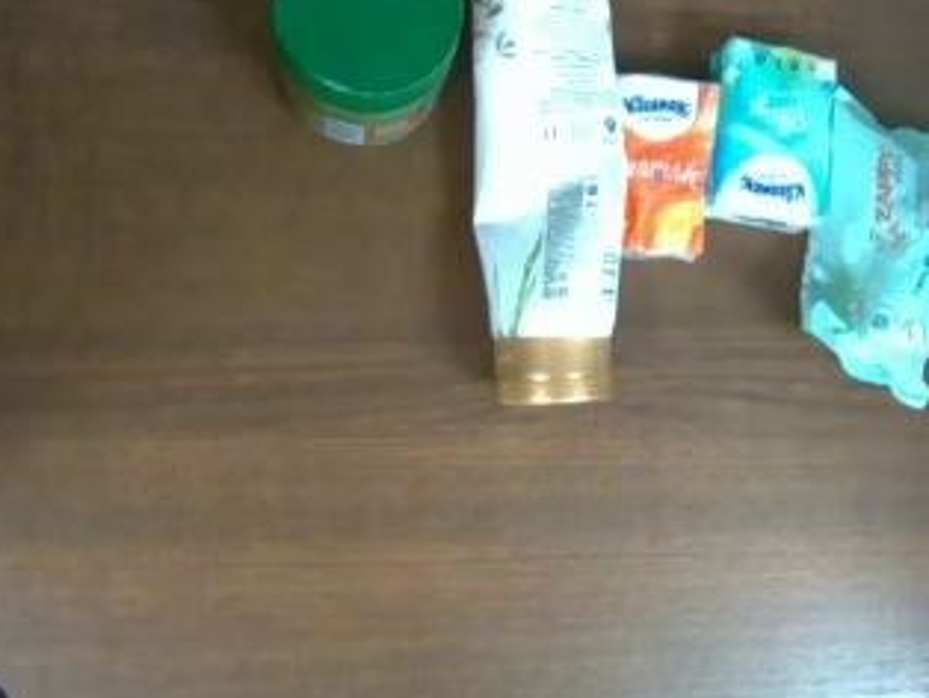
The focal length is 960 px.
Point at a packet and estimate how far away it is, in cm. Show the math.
Location: (670, 107)
Edge pixels: (668, 78), (668, 255)
Size in the image = 255 - 78 = 177 px
Real size: about 7.6 cm
Distance = focal length * real size / size in the image = 960 * 7.6 / 177 = 41.2 cm
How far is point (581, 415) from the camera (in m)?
0.432
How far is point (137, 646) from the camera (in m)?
0.403
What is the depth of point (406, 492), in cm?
42.0
